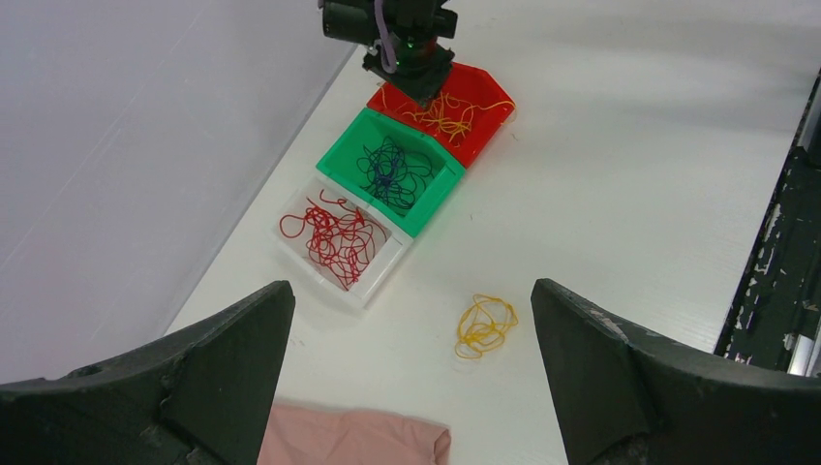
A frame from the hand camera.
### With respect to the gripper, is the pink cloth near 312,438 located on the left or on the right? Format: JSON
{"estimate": "left"}

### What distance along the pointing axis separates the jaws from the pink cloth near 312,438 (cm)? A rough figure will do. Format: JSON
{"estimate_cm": 5}

